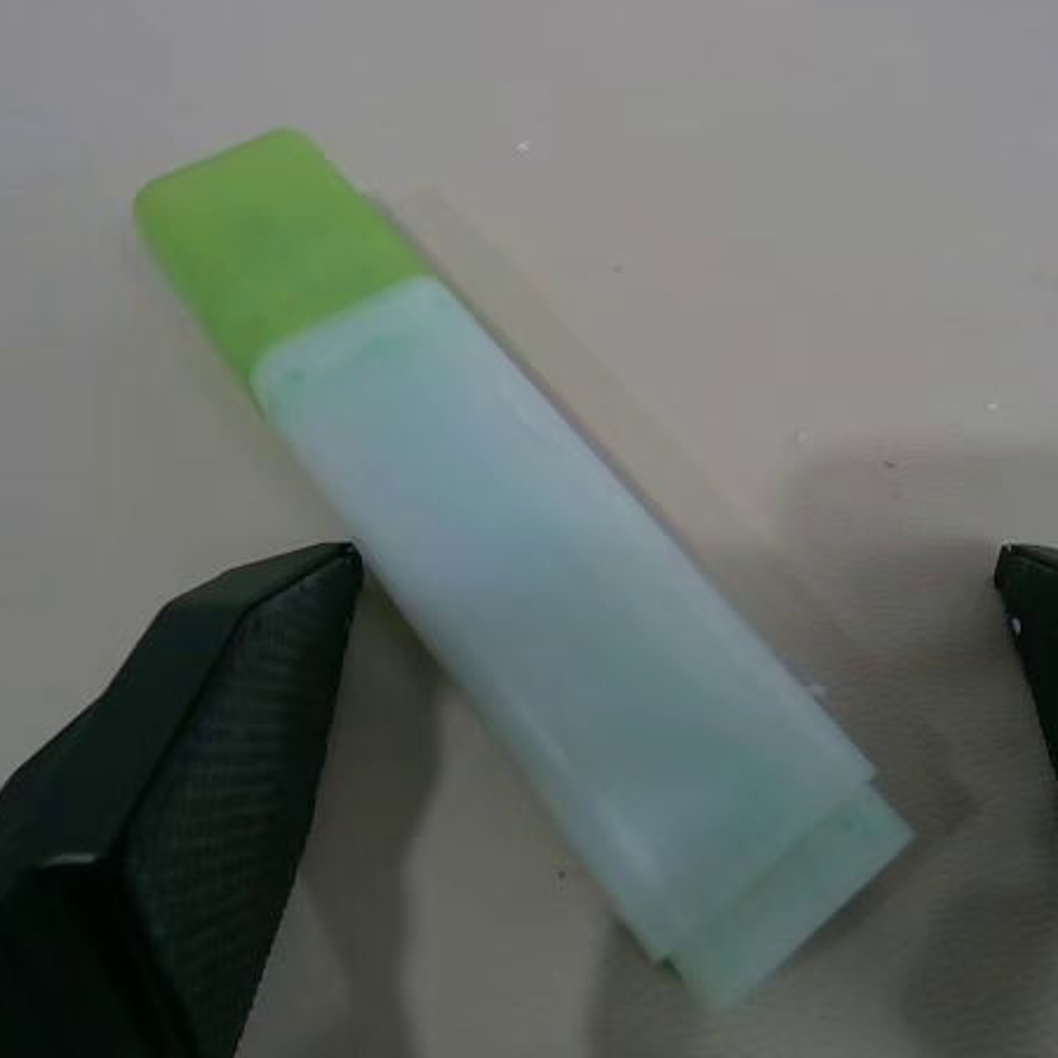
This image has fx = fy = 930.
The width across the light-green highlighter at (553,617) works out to 2.5 centimetres.
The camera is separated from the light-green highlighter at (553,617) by 8.8 centimetres.
